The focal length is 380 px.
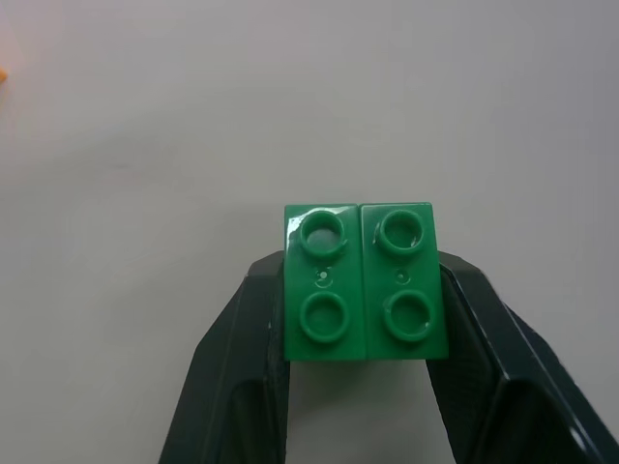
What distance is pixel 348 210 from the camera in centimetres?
8.5

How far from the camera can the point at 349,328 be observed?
0.252 ft

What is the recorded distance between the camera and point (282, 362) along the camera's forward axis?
0.247 feet

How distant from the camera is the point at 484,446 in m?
0.065

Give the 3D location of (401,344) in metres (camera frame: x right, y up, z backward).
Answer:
(0.018, -0.022, -0.076)

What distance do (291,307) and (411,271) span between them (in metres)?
0.026

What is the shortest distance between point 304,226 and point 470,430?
50 millimetres

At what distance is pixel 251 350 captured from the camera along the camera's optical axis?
0.063 meters

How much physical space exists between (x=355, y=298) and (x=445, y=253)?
0.087 feet

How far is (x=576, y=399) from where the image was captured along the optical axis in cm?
5.8

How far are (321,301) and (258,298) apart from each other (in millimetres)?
13

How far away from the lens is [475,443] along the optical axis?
0.066m

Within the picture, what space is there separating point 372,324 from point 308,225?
0.97 inches

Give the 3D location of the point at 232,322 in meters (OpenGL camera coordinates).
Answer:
(-0.014, -0.016, -0.068)

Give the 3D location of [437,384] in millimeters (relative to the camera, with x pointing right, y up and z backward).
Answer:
(28, -33, -82)

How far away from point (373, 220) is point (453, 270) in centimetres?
1.9

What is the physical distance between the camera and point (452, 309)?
0.074 m

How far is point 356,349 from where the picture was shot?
7.5cm
